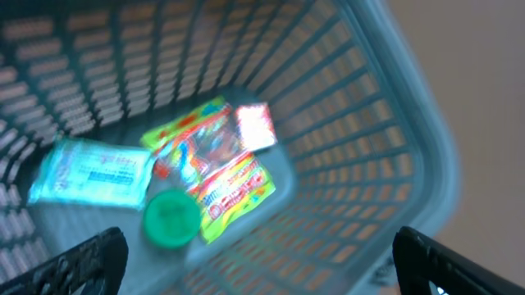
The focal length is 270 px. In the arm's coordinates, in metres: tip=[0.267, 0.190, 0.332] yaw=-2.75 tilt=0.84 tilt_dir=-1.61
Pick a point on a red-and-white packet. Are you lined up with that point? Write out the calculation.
Red-and-white packet: pixel (252, 114)
Spot straight below the gripper: (172, 230)
Error right in the picture ~ 0.117 m
Error up in the picture ~ 0.186 m
Picture right, in the arm's axes = (cos(yaw), sin(yaw)) = (cos(-2.75), sin(-2.75)) = (-0.924, -0.382)
Picture up, in the arm's axes = (-sin(yaw), cos(yaw)) = (0.382, -0.924)
Move = error right * picture right + error up * picture up = 0.117 * (-0.924, -0.382) + 0.186 * (0.382, -0.924) = (-0.037, -0.217) m
Target = tip + move = (0.267, 0.190) + (-0.037, -0.217) = (0.230, -0.027) m
Distance to move = sqrt((-0.037)**2 + (-0.217)**2) = 0.220 m
Lined up (within 0.02 m)? 0.220 >= 0.02, so no
